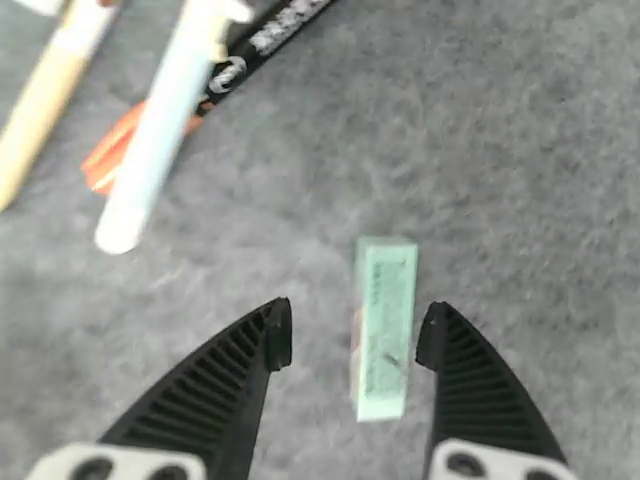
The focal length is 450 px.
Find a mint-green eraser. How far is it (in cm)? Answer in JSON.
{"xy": [385, 325], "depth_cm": 14.8}
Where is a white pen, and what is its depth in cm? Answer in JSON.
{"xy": [165, 120], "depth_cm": 13.4}
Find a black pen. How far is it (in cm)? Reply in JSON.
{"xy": [275, 32], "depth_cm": 14.3}
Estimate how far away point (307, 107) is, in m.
0.15
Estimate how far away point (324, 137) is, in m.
0.15
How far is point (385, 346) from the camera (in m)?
0.15
